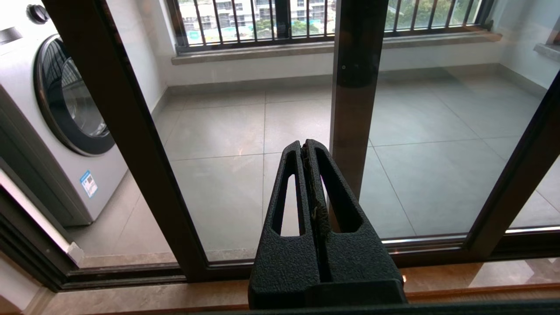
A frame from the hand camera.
**Question:** Any idea how far the surface at (47, 109) is from the surface at (67, 64)? I need it in m. Tell me briefly.
**Answer:** Looks like 0.205 meters.

**Question:** Please compute the straight-line distance between the surface at (17, 29) and the surface at (68, 117). I need it in m. Tell me briefly.
**Answer:** About 0.298 meters.

**Question:** From the camera, how far is the surface at (68, 117)? I need it in m. Tell me briefly.
**Answer:** Roughly 1.024 meters from the viewpoint.

**Question:** Which has the larger depth value, the surface at (17, 29) or the surface at (67, 64)? Answer in a sentence.
**Answer:** That would be the surface at (67, 64).

